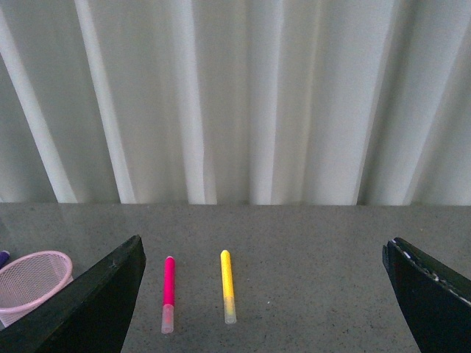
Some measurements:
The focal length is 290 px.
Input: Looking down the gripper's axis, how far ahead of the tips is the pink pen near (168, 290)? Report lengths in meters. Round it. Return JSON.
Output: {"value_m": 0.21}
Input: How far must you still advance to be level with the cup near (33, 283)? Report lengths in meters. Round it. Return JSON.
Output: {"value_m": 0.19}
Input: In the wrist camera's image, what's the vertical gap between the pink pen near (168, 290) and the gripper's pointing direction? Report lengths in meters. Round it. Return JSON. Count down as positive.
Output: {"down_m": 0.29}
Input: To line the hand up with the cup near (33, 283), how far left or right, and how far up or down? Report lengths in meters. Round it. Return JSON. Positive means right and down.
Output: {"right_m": -0.28, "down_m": 0.24}
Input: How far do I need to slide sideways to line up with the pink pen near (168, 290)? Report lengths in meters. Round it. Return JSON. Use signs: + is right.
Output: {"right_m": -0.11}
